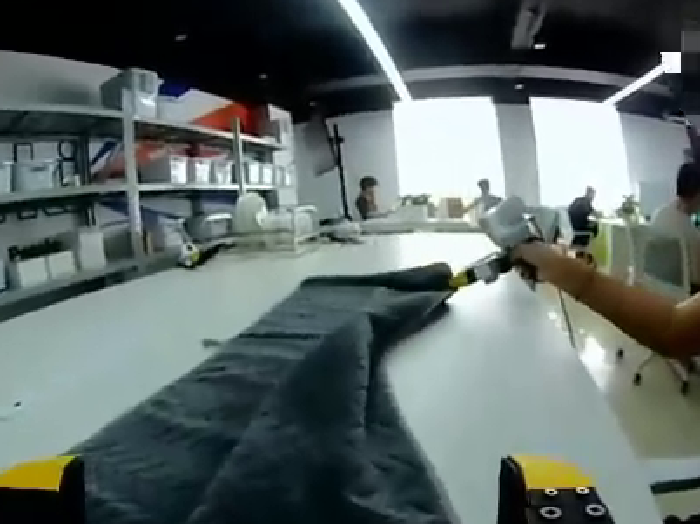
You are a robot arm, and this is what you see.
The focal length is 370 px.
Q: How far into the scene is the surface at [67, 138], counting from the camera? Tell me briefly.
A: The surface at [67, 138] has a depth from the camera of 222.6 centimeters.
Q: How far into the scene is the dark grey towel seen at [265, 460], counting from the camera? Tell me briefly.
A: The dark grey towel seen at [265, 460] has a depth from the camera of 20.8 centimeters.
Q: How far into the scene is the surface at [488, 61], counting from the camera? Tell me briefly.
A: The surface at [488, 61] has a depth from the camera of 466.9 centimeters.
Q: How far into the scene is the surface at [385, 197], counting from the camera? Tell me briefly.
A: The surface at [385, 197] has a depth from the camera of 660.1 centimeters.
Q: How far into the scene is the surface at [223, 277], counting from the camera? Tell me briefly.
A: The surface at [223, 277] has a depth from the camera of 101.3 centimeters.
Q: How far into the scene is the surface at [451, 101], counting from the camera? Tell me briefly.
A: The surface at [451, 101] has a depth from the camera of 595.5 centimeters.
